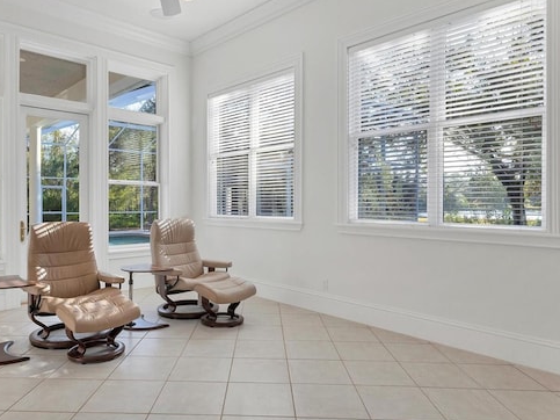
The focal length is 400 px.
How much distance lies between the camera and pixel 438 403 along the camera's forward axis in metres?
2.50

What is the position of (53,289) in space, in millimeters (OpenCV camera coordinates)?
(-2006, 704, 3398)

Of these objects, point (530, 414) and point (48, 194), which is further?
point (48, 194)

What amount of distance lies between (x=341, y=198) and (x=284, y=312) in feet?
4.57

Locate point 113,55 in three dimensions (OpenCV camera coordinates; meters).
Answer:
(-2.22, -2.05, 5.19)

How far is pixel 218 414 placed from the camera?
88.7 inches

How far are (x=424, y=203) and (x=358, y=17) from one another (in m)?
1.97

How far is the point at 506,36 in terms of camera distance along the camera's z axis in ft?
10.7

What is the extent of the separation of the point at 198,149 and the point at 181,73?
1165 mm

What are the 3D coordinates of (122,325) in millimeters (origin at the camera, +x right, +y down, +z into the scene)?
(-1241, 907, 3054)

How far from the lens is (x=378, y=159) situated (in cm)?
406

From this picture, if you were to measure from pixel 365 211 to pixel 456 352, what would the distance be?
58.5 inches

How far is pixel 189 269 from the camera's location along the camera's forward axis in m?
4.38

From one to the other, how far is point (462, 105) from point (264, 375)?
2669 mm

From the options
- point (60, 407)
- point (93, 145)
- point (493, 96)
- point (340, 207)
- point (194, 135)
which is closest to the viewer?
point (60, 407)

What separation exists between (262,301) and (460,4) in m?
3.60

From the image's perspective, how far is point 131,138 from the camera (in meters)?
5.56

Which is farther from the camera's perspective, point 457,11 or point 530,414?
point 457,11

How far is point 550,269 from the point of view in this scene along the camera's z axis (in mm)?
3059

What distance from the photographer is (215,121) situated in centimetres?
583

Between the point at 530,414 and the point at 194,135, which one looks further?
the point at 194,135

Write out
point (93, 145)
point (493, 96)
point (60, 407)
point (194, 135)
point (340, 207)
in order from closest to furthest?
point (60, 407)
point (493, 96)
point (340, 207)
point (93, 145)
point (194, 135)

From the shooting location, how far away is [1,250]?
4277mm
